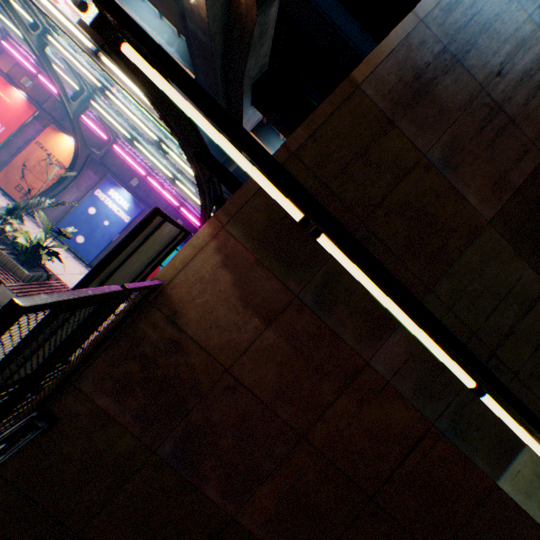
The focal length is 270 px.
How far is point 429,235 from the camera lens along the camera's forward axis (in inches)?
169

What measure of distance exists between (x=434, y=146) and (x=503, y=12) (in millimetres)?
2564

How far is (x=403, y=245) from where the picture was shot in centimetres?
424

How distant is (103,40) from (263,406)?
4531 mm

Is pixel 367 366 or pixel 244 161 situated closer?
pixel 244 161

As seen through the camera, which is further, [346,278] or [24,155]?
[24,155]

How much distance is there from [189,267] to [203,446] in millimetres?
2605

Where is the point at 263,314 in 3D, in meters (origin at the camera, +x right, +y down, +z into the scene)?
(-0.09, 0.66, 4.01)

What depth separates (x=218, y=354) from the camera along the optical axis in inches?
155

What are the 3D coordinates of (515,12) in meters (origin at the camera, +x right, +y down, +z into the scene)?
(4.05, -4.24, 4.45)

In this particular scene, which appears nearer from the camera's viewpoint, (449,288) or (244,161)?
(244,161)

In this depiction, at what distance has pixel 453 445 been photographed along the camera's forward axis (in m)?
4.33

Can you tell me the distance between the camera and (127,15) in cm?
208

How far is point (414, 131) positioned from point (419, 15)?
1836mm

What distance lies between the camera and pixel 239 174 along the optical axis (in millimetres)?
36406

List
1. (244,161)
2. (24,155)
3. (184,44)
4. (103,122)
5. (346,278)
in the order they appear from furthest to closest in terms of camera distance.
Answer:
(184,44) > (24,155) > (103,122) > (346,278) > (244,161)

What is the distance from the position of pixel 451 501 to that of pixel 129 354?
5526mm

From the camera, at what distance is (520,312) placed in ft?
14.6

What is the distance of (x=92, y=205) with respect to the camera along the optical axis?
14867 mm

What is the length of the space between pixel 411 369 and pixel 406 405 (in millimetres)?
574

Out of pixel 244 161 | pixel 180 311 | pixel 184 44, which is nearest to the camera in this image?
pixel 244 161

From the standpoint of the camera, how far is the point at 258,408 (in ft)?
13.1

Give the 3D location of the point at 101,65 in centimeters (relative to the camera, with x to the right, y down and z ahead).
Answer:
(-318, -386, 510)
